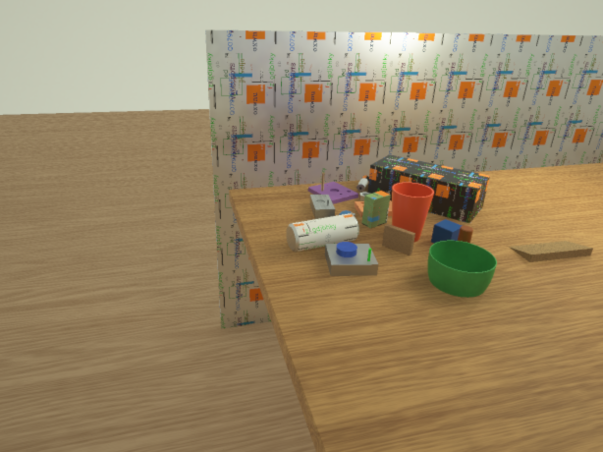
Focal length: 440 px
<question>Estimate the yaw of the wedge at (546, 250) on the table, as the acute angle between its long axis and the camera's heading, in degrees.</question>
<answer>~75°</answer>
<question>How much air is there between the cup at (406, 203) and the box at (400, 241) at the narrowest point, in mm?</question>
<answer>~26 mm</answer>
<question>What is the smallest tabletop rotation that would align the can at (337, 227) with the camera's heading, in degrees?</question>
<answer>~64°</answer>
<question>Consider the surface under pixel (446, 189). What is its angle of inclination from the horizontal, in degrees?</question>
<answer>~90°</answer>
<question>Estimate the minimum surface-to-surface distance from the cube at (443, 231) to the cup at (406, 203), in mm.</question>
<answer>~18 mm</answer>
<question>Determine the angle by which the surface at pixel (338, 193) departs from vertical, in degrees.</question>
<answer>~88°</answer>
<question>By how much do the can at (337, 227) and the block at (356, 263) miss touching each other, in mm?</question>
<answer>~10 mm</answer>
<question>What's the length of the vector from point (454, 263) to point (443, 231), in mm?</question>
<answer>~80 mm</answer>
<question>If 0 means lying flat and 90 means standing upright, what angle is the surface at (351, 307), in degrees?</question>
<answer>~0°</answer>
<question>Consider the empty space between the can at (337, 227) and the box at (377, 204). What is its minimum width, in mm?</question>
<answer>~58 mm</answer>
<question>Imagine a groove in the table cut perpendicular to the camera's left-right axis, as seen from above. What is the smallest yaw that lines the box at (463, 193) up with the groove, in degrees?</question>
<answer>~57°</answer>
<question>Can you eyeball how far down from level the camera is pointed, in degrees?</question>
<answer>~27°</answer>
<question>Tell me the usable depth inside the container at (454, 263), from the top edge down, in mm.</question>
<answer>~49 mm</answer>
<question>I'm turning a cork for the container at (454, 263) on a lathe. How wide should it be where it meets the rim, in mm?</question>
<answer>~102 mm</answer>
